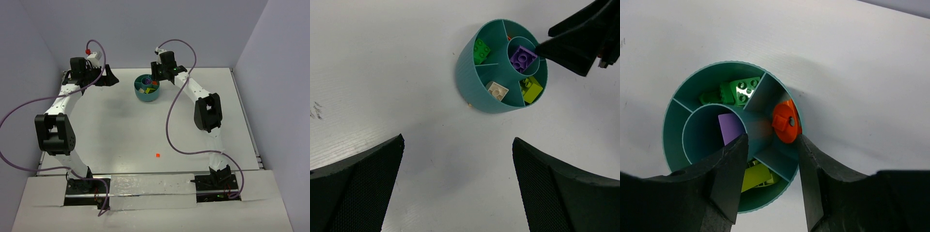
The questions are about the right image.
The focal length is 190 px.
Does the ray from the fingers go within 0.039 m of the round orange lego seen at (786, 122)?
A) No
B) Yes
A
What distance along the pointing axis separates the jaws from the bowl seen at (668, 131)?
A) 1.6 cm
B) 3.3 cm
B
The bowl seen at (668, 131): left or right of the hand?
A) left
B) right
A
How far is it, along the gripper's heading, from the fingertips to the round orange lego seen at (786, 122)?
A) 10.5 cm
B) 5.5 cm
B
